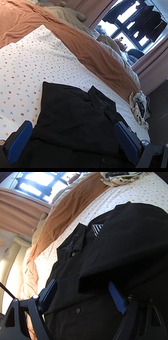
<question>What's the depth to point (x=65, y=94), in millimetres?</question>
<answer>Approx. 301 mm</answer>
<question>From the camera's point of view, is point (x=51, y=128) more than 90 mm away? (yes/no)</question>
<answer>Yes</answer>
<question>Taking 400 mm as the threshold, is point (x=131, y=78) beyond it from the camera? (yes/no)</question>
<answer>Yes</answer>
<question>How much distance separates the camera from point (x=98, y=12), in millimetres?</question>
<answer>Approx. 1041 mm</answer>
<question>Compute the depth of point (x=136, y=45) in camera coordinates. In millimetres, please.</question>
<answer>Approx. 2021 mm</answer>
